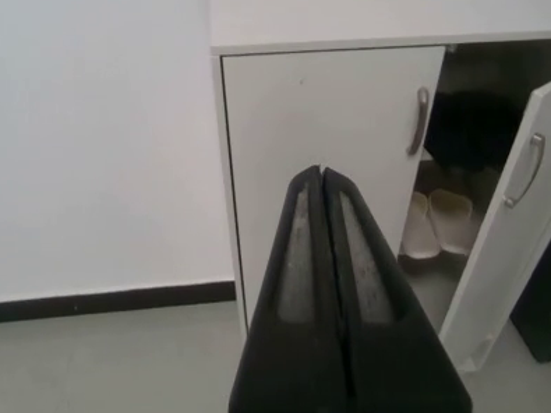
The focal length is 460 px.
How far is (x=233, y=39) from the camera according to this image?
0.511 meters

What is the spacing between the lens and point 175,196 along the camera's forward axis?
3.401 feet

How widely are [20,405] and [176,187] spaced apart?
63.7cm

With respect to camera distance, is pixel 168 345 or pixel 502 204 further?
pixel 168 345

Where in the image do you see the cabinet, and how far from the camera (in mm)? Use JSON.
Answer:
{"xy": [399, 2], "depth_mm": 628}

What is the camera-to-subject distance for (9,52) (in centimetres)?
80.2

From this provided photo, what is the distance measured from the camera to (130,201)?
103.5cm

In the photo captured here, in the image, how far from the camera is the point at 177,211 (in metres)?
1.068

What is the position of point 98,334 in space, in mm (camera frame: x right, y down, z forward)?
(-463, 333, 1209)

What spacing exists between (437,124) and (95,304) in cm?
96.0

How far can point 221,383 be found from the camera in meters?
1.118

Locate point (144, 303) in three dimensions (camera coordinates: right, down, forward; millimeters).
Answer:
(-351, 260, 1239)

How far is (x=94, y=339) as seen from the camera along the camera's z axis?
1.197 metres

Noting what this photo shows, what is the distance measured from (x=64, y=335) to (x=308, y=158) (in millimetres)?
926

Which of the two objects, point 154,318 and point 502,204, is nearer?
point 502,204

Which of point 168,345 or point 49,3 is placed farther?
point 168,345

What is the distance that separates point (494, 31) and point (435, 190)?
0.494m

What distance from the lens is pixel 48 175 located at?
3.173 ft
